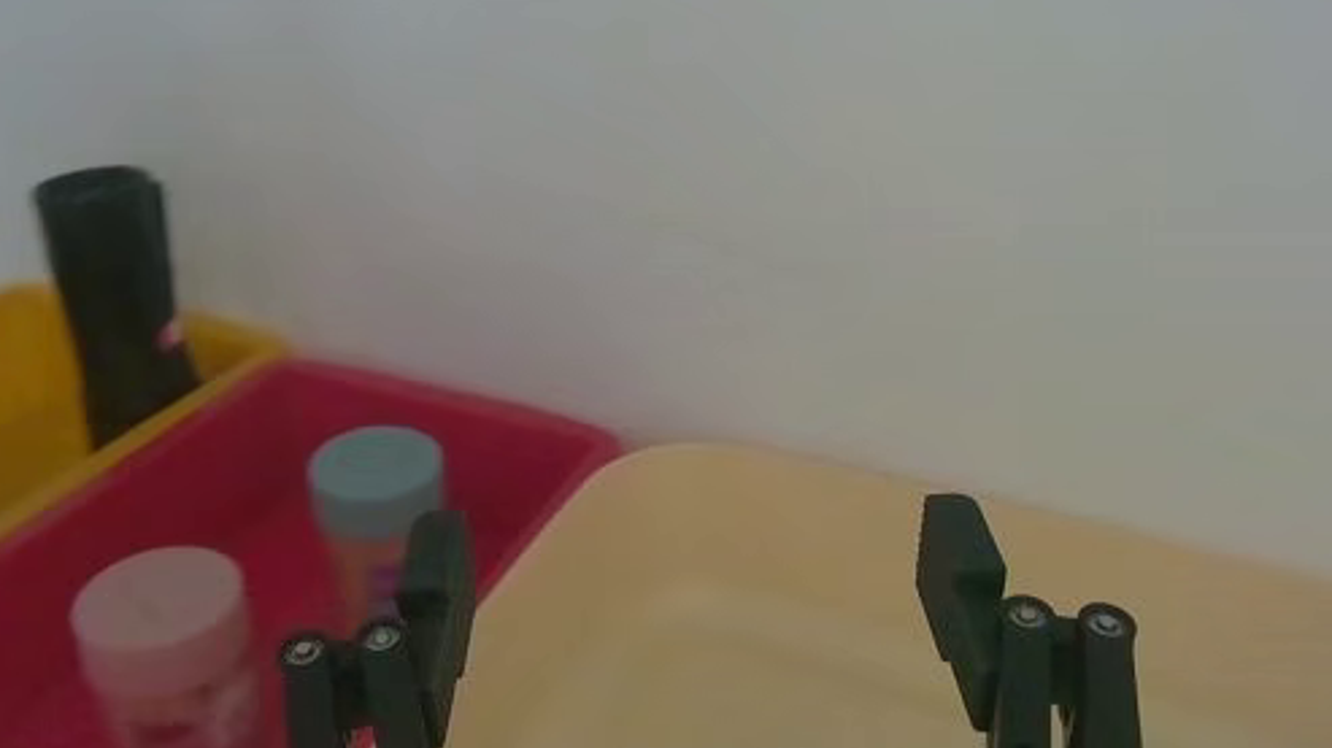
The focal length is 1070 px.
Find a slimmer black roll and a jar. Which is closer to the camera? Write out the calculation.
Slimmer black roll: pixel (104, 214), depth ~ 42.1 cm
Jar: pixel (158, 622), depth ~ 31.8 cm
Depths: 31.8 < 42.1
Answer: jar
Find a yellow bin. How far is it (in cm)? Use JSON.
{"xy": [4, 363], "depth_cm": 53.4}
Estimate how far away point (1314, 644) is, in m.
0.373
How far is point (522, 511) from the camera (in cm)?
46.7
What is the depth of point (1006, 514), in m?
0.399
